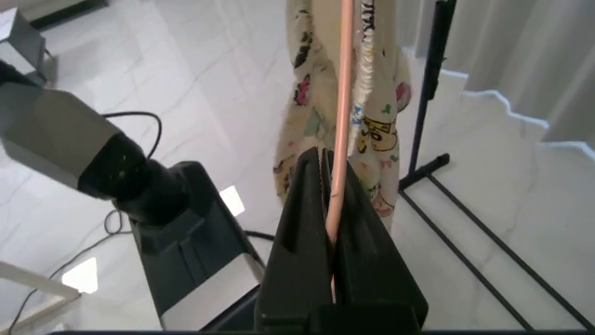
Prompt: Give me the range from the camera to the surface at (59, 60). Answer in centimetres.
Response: About 249.2 cm.

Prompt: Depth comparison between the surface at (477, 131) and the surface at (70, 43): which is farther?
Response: The surface at (70, 43).

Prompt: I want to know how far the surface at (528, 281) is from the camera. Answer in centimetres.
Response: About 96.1 cm.

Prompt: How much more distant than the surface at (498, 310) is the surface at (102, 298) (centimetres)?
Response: About 24.2 cm.

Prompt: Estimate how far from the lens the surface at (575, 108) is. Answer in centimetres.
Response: About 109.4 cm.

